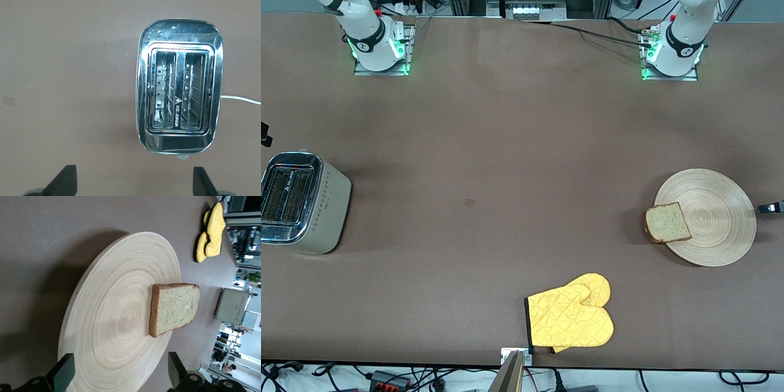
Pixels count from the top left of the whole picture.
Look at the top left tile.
To be level with the toaster located at column 179, row 86, the gripper must still advance 202 millimeters.
In image space, the end effector points at the toaster located at column 179, row 86 after moving up.
